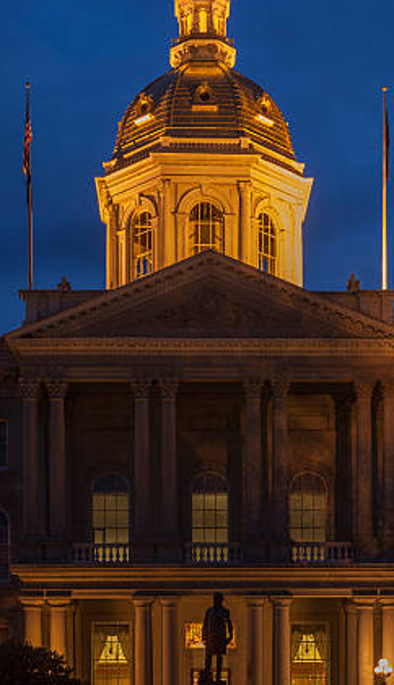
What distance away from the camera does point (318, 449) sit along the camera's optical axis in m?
50.1

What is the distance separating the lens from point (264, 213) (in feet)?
189

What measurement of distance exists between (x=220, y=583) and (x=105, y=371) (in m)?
8.12

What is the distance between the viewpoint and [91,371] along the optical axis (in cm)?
4589

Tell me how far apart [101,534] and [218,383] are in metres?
7.25

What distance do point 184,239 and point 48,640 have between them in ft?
60.1

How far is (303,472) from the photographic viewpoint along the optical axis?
50051mm

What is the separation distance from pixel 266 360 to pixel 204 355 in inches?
83.2

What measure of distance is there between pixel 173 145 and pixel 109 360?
13.9m

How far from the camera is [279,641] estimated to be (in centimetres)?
4501

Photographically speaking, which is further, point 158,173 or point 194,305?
point 158,173

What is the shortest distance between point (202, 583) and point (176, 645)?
7.24ft

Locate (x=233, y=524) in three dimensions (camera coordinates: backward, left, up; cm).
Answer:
(-4968, -135, -670)

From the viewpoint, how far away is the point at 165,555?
1786 inches

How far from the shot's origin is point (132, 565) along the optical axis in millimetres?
45143

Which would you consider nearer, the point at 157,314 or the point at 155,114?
the point at 157,314

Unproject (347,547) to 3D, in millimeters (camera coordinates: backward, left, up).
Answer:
(-46626, -5198, -7078)

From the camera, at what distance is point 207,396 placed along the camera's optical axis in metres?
49.9

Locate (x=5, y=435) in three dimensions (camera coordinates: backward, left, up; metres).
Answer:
(-50.69, 7.16, -3.47)

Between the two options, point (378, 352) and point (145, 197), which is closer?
point (378, 352)

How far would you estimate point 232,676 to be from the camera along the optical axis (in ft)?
158
